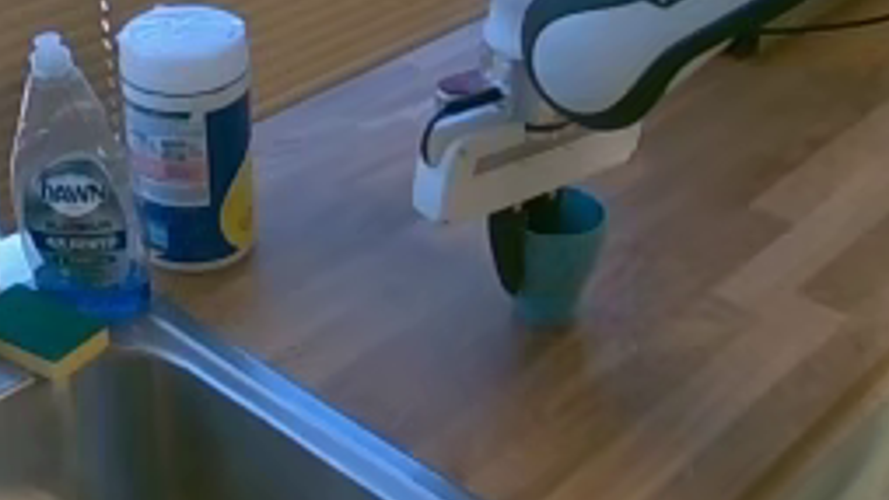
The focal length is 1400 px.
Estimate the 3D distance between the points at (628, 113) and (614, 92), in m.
0.02
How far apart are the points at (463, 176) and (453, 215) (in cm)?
3.1
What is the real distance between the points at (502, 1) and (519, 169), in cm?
13.4
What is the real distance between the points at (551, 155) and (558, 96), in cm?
18.7
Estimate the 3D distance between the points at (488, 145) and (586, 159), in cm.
10.8
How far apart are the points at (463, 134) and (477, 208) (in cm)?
6.7
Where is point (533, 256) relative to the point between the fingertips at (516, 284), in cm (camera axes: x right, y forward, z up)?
1.1, -2.0, 2.4
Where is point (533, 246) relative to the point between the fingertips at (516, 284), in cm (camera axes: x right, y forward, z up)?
1.0, -2.4, 3.2
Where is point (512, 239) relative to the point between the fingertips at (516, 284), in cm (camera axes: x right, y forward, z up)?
-1.0, -4.6, 3.8
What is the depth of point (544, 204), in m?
1.08
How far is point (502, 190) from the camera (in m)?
1.03
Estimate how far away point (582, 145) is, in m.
1.06
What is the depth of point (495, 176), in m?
1.02
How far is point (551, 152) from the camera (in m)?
1.05
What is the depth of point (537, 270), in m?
1.11
